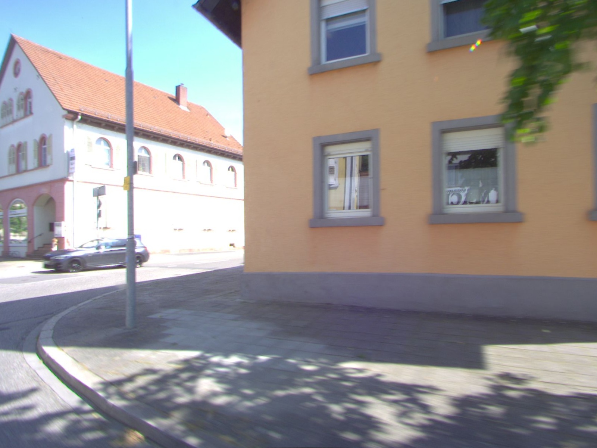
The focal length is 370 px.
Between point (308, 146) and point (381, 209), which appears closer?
point (381, 209)

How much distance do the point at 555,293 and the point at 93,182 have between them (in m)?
24.4

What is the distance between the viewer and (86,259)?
15.8 m

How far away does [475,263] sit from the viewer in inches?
232

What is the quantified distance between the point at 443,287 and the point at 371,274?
47.0 inches

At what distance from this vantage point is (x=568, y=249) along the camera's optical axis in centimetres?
542

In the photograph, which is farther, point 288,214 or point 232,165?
point 232,165

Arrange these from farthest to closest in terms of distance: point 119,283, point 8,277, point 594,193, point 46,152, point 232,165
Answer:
point 232,165 → point 46,152 → point 8,277 → point 119,283 → point 594,193

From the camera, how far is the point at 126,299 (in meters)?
7.71

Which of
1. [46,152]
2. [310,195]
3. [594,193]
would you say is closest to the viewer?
[594,193]

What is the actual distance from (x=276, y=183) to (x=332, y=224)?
4.64ft

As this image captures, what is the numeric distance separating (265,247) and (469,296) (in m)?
3.79

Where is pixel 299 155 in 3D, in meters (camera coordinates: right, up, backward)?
(0.02, 1.27, -7.11)

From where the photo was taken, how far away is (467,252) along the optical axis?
594 cm

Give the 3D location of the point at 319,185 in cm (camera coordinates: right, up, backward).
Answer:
(40, 70, -693)

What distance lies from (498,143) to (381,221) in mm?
2239

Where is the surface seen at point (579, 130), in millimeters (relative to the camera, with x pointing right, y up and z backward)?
(4174, 1339, -5386)

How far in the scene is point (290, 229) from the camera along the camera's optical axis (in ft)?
23.5

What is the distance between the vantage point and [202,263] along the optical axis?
19.5 meters

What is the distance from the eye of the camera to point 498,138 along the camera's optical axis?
235 inches

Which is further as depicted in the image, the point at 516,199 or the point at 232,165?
the point at 232,165

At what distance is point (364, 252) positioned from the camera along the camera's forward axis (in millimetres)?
6574

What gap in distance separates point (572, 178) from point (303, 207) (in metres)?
4.33
